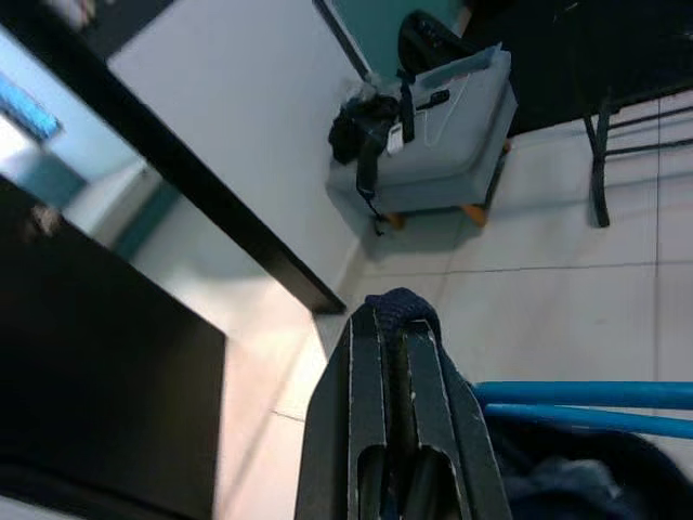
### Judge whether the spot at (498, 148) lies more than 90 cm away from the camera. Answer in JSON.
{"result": true}

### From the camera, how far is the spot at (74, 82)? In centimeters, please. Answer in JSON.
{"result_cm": 96.7}

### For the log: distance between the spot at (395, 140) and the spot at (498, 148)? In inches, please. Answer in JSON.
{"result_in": 11.5}

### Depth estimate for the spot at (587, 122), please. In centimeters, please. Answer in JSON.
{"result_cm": 100.5}

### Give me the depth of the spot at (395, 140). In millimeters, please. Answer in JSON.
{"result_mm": 1214}

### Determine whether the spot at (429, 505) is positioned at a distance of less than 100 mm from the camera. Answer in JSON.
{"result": true}

